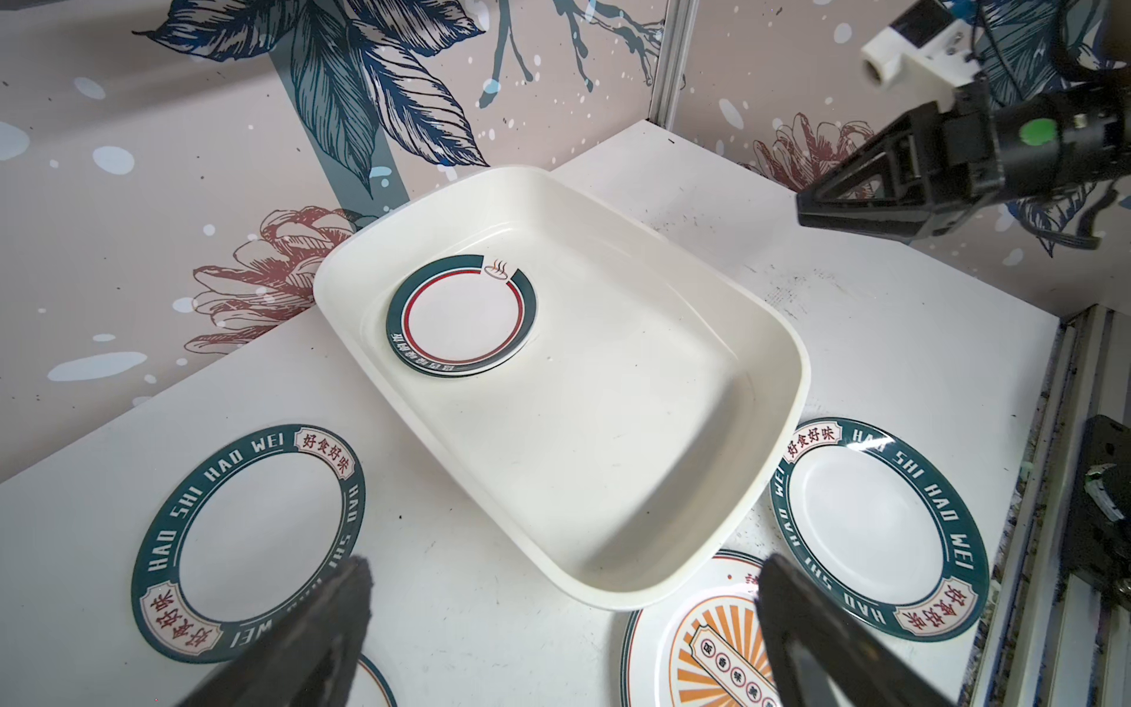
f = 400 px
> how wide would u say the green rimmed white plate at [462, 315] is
approximately 6.9 inches
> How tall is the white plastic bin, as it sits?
approximately 3.3 inches
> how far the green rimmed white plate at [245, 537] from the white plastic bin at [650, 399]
approximately 15.8 inches
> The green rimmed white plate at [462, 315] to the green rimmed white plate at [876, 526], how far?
approximately 18.7 inches
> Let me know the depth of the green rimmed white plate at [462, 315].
approximately 19.3 inches
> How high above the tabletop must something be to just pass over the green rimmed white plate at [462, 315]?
approximately 0.9 inches
